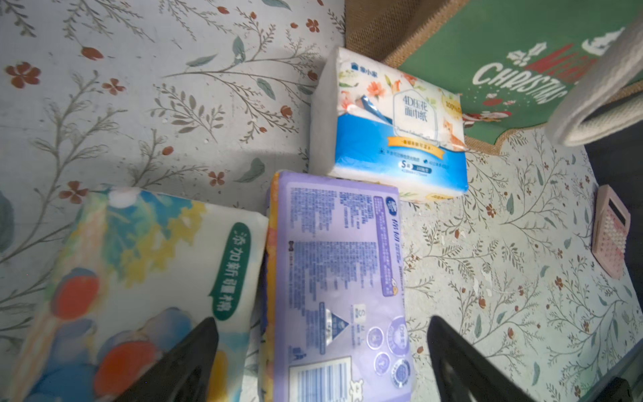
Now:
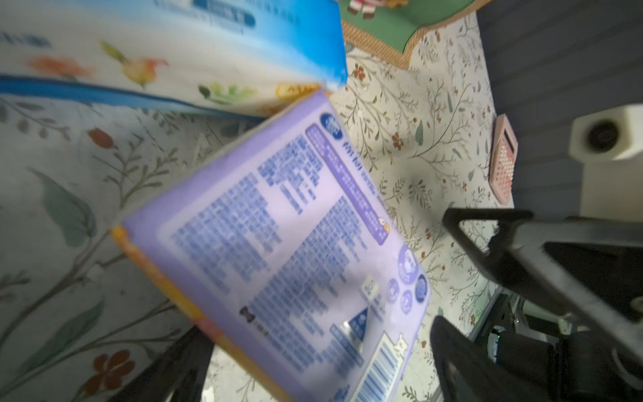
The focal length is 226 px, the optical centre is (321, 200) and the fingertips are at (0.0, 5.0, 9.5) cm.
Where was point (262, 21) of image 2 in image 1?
[434, 170]
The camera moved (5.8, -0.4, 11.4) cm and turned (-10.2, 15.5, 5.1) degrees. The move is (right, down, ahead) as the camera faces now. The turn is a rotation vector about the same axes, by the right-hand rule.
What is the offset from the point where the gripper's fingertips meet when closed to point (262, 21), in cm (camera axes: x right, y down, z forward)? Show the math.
Match in image 1: (434, 170)
Lens distortion: small
Without the rotation = (434, 170) rotated by (10.2, -15.5, -5.1) degrees = (364, 125)
Shift in y = 125 - 21 = 104 px
Pixels from centre = 125 - 200 = -75 px
Depth = (focal length × move down - pixels from centre × move ahead) / shift = (226 × (-0.4) - (-75) × 11.4) / 104 = (-90.4 - (-855)) / 104 = 764.6 / 104 = 7.4 cm
Right of the camera ≈ -1.9 cm
Down from the camera ≈ -5.5 cm
From the fingertips = (right, down, depth) - fingertips = (-1.9, -5.5, 7.4) - (0.0, 5.0, 9.5) = (-1.9, -10.5, -2.1) cm
Would closing now pinch that exact spot? no
